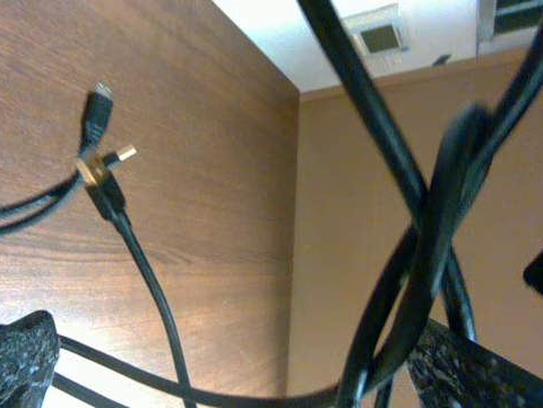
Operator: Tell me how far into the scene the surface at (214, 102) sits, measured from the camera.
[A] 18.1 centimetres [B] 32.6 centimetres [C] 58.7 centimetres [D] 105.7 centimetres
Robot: C
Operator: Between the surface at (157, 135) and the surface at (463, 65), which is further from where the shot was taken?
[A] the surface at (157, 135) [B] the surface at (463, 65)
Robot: B
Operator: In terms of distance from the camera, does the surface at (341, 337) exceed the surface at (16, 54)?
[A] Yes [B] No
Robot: A
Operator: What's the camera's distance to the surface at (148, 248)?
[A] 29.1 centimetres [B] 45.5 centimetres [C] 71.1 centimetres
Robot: B
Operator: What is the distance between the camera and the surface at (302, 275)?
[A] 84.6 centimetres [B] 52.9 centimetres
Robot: A
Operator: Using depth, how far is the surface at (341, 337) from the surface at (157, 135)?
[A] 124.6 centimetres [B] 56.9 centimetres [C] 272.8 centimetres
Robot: B
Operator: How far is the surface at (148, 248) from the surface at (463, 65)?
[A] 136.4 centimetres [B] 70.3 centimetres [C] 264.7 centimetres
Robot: B
